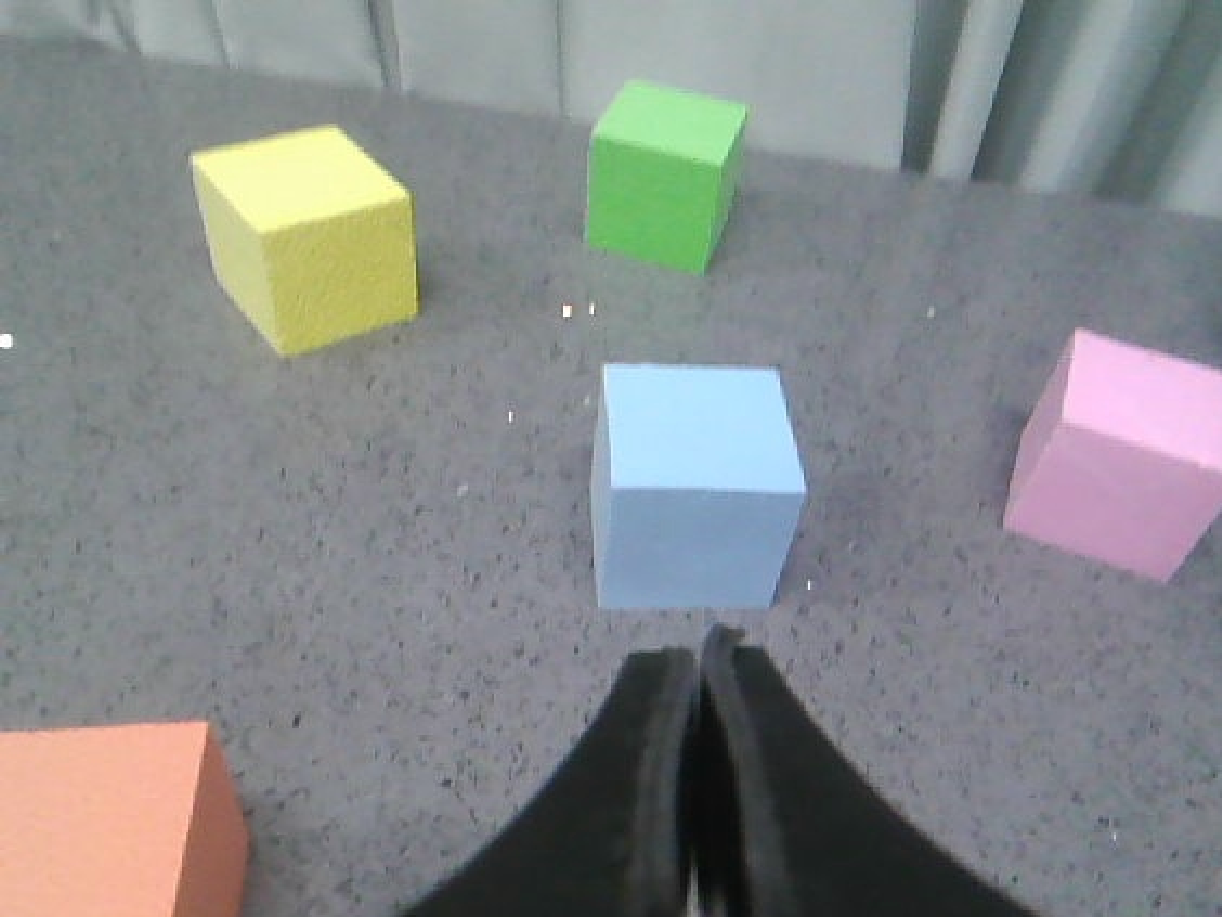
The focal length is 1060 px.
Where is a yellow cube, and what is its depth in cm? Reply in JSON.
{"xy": [304, 237], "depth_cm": 39.3}
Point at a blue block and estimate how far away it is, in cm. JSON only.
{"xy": [694, 484], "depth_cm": 31.7}
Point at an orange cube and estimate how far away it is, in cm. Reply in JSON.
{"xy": [109, 868], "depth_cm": 21.7}
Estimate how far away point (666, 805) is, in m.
0.087
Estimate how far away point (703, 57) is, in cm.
58.1
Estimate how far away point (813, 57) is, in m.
0.574
